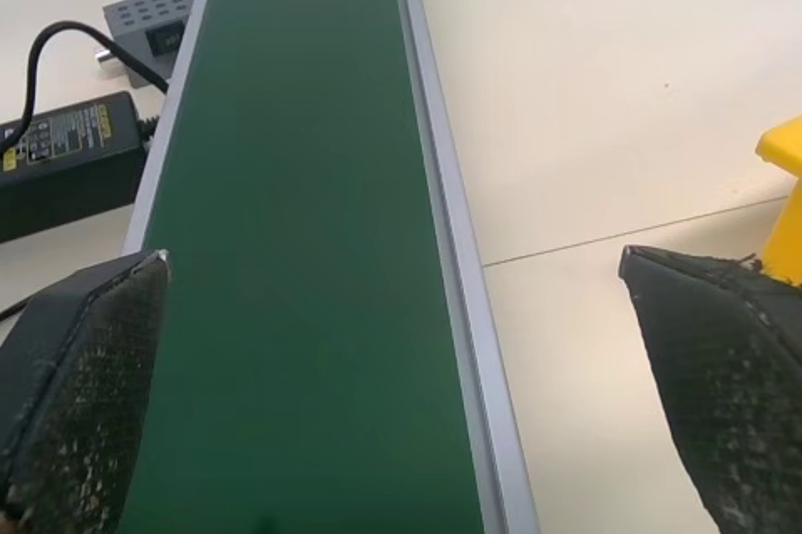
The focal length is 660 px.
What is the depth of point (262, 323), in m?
0.16
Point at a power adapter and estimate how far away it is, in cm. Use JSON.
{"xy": [77, 164], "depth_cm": 29.9}
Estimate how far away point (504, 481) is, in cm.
12.9
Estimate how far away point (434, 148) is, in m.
0.20
